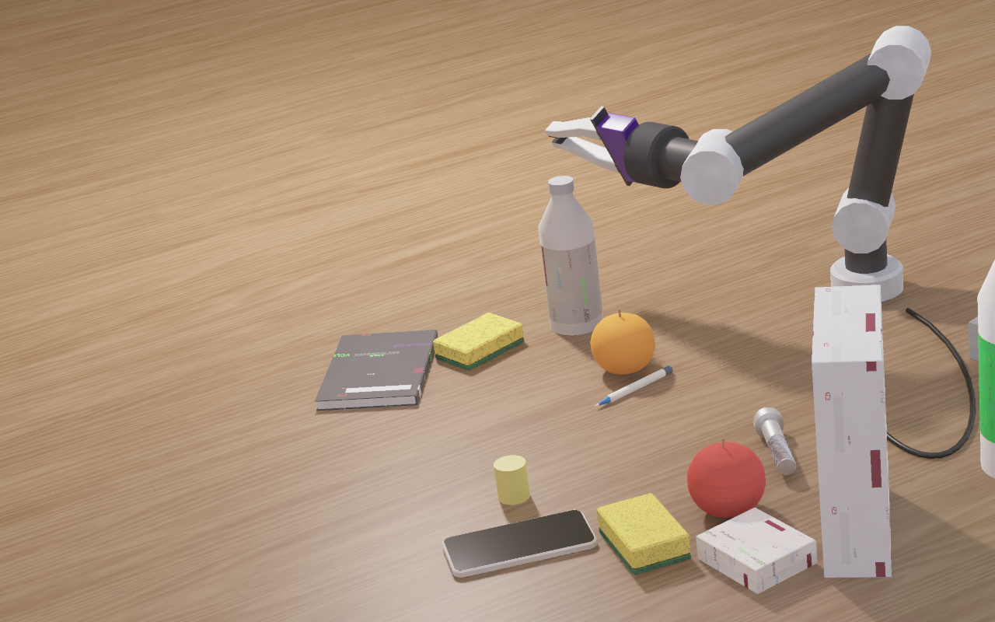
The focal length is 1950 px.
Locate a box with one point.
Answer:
[756,550]

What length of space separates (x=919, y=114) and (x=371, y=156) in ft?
2.76

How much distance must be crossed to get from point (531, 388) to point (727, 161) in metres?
0.34

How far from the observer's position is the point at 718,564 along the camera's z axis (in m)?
1.85

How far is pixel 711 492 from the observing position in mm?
1902

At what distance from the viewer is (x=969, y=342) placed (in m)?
2.18

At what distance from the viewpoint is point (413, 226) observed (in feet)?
9.03

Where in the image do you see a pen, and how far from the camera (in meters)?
(636, 386), 2.207 meters

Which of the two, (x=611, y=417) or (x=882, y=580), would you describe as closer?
(x=882, y=580)

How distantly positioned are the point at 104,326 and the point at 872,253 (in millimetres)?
995

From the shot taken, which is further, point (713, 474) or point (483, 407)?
point (483, 407)

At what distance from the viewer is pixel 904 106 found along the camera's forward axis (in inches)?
88.45

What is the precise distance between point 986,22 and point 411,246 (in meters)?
1.19

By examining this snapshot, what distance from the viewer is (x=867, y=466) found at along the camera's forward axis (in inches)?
69.34

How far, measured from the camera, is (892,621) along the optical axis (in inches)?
68.62

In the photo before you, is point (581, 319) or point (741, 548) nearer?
point (741, 548)

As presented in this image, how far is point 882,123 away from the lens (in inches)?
88.76

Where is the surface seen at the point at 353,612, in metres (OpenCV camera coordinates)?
(-0.138, 0.288, 1.863)

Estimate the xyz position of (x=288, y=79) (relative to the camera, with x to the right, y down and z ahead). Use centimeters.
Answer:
(-37.2, -41.2, 347.0)
